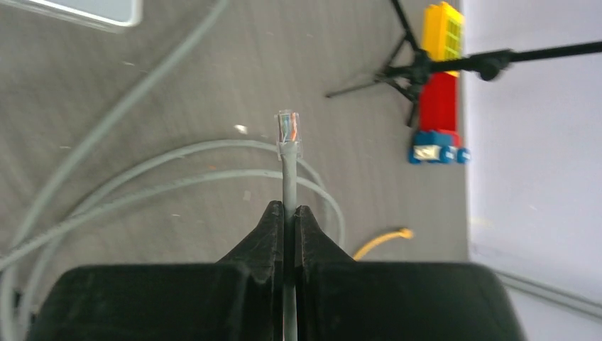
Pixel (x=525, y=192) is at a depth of 24.5 inches.
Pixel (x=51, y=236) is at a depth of 8.0 inches.
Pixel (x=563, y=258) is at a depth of 24.4 inches.
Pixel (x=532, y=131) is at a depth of 22.5 inches.
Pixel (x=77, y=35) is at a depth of 7.8 inches.
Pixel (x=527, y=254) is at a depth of 26.3 inches.
